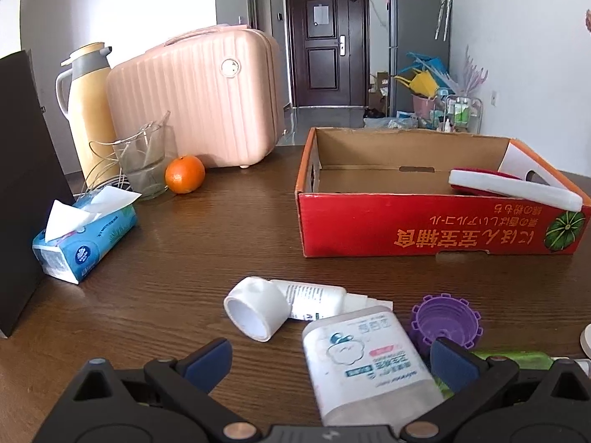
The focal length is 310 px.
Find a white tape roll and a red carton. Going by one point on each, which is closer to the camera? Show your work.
White tape roll: pixel (256, 306), depth ≈ 20.5 cm
Red carton: pixel (413, 214), depth ≈ 26.8 cm
Comparison: 20.5 < 26.8
Closer: white tape roll
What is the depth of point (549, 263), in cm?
28.9
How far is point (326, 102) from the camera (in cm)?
429.0
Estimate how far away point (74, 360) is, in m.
0.203
